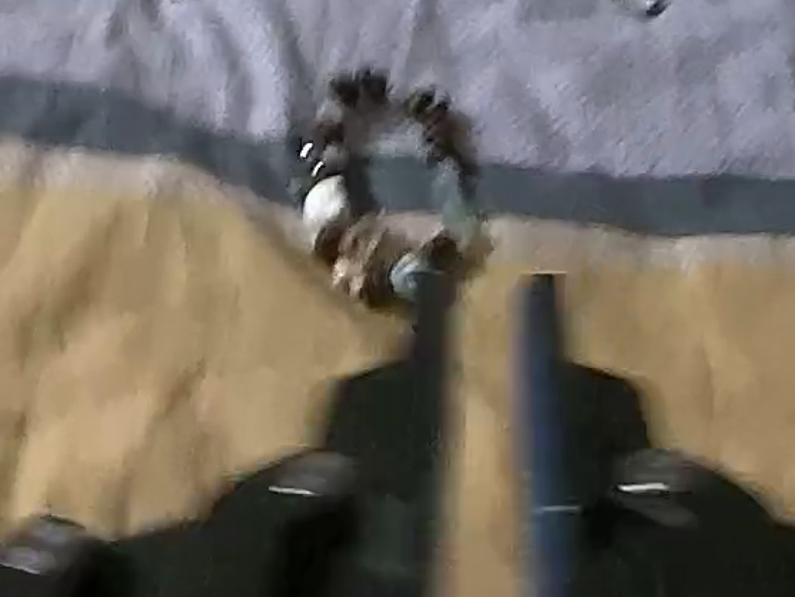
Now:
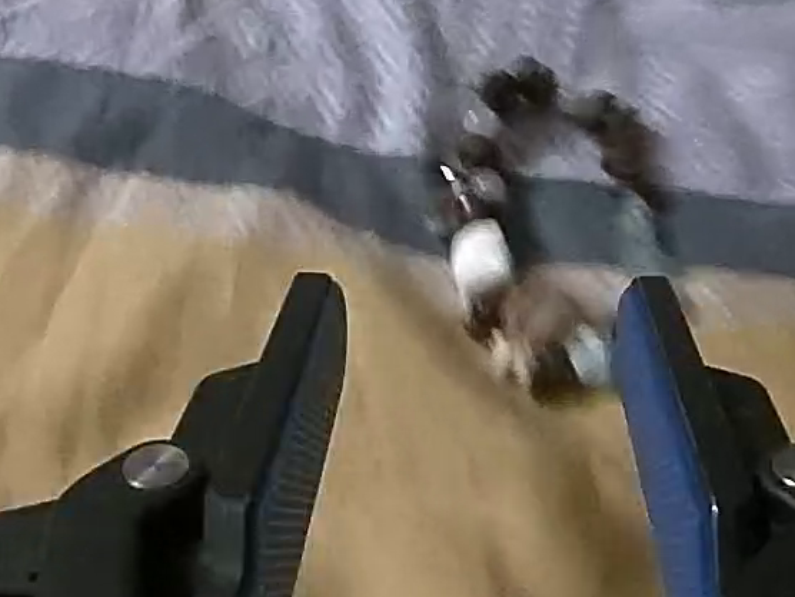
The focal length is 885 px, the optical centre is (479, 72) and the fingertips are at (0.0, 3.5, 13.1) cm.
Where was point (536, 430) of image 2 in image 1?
[365, 325]
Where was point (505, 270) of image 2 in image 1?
[343, 212]
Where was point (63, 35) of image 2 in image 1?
[19, 53]
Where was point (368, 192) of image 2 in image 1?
[246, 163]
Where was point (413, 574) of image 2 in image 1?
[270, 424]
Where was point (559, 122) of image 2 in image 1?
[391, 112]
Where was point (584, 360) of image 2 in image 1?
[401, 280]
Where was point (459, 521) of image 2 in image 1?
[306, 387]
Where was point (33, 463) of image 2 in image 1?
[1, 359]
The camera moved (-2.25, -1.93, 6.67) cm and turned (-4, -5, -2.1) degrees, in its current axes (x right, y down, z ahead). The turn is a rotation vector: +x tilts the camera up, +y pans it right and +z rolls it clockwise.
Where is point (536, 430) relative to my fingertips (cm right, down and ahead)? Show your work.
Match in image 1: (365, 325)
Lens distortion: large, but it mostly cancels out here
With the camera's turn undone = (365, 325) rotated by (4, 5, 2.1) degrees = (436, 255)
Disparity in y = 255 - 430 = -175 px
Pixels from centre = 255 - 72 = 183 px
Depth = (focal length · move down - pixels from centre · move ahead) / disparity = (885 · (-1.93) - 183 · 6.67) / (-175) = (-1708.05 - 1220.61) / (-175) = -2928.66 / (-175) = 16.7 cm
Right of the camera ≈ 1.1 cm
Down from the camera ≈ 7.2 cm
Offset = (right, down, depth) - fingertips = (1.1, 7.2, 16.7) - (0.0, 3.5, 13.1) = (1.1, 3.7, 3.6) cm
Would closing now pinch that exact spot? no
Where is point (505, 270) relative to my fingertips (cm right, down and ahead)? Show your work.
Match in image 1: (343, 212)
Lens distortion: small
With the camera's turn undone = (343, 212) rotated by (4, 5, 2.1) degrees = (418, 145)
Disparity in y = 145 - 270 = -125 px
Pixels from centre = 145 - 72 = 73 px
Depth = (focal length · move down - pixels from centre · move ahead) / disparity = (885 · (-1.93) - 73 · 6.67) / (-125) = (-1708.05 - 486.91) / (-125) = -2194.96 / (-125) = 17.6 cm
Right of the camera = (x - centre x) · depth / focal length = (505 - 479) · 17.6 / 885 = 0.5 cm
Down from the camera = (y - centre y) · depth / focal length = (270 - 72) · 17.6 / 885 = 3.9 cm
Offset = (right, down, depth) - fingertips = (0.5, 3.9, 17.6) - (0.0, 3.5, 13.1) = (0.5, 0.4, 4.5) cm
Would closing now pinch that exact spot? no
